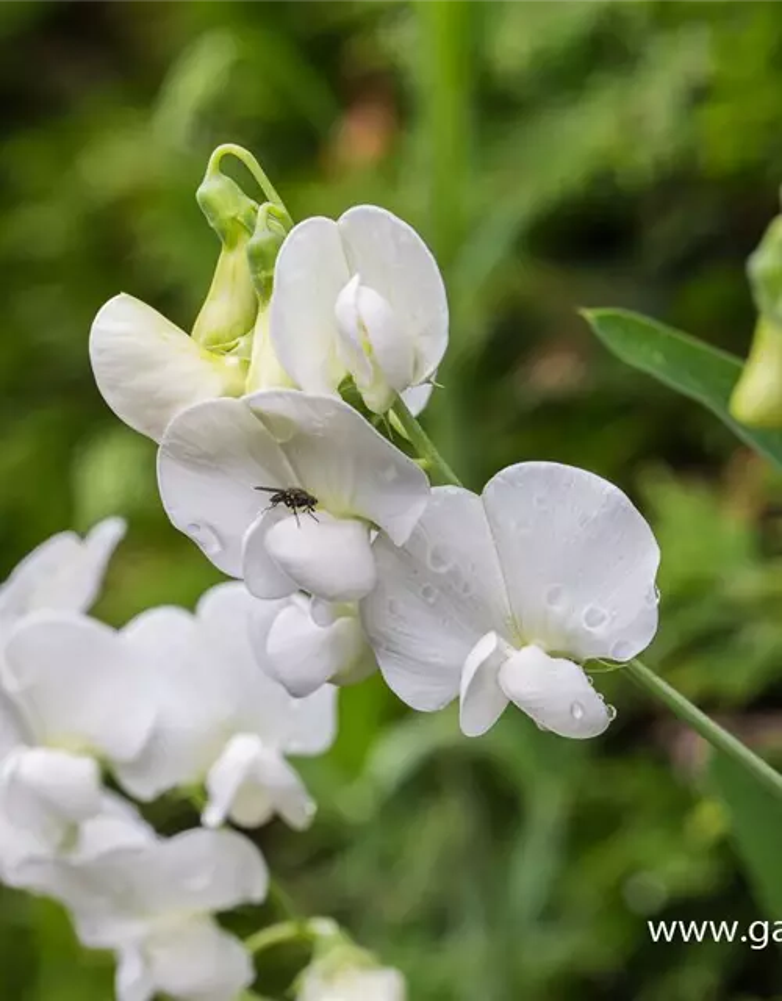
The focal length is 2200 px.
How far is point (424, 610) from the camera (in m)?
0.18
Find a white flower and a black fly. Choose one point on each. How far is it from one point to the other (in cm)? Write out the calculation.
White flower: pixel (515, 598), depth ≈ 18.0 cm
Black fly: pixel (291, 499), depth ≈ 17.6 cm
Gap across the image ≈ 2.0 cm
Depth gap = 18.0 - 17.6 = 0.4 cm
Total distance = √(gap across the image² + depth gap²) = √(2.0² + 0.4²) = 2.0 cm
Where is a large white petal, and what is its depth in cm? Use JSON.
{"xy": [435, 599], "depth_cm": 17.9}
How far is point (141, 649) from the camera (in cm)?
22.9
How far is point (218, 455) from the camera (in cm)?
17.4
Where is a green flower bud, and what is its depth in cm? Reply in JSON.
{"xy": [229, 299], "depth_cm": 18.0}
